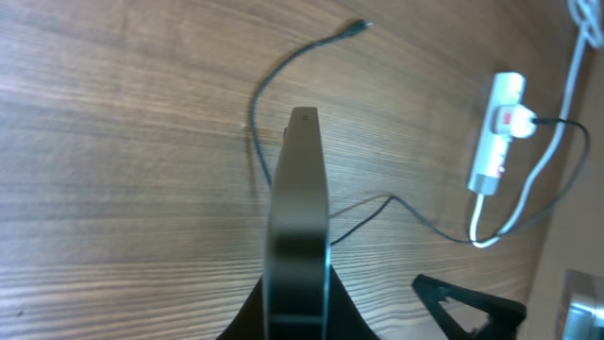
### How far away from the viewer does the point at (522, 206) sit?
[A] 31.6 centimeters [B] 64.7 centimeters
[B] 64.7 centimeters

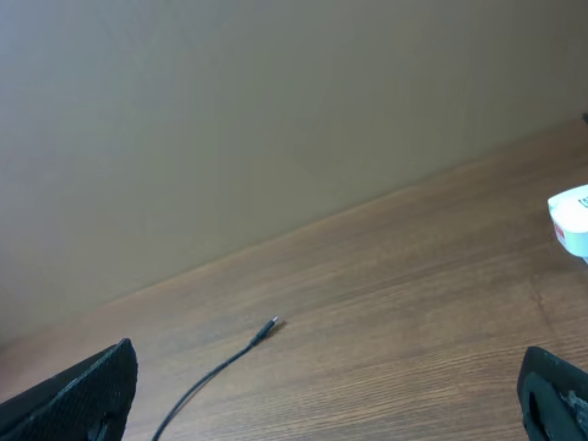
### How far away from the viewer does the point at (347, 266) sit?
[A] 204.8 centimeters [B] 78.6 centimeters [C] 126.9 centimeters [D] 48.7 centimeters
[D] 48.7 centimeters

